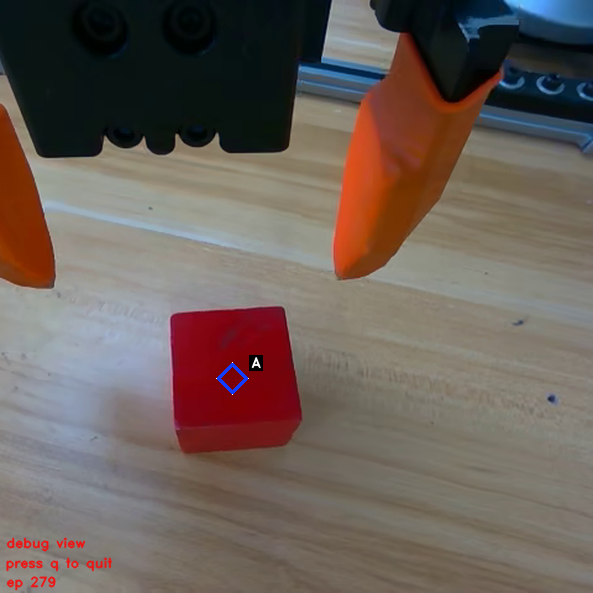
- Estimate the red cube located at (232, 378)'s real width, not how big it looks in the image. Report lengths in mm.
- Best guess: 39 millimeters.
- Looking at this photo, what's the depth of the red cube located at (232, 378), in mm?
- 155 millimeters from the camera.
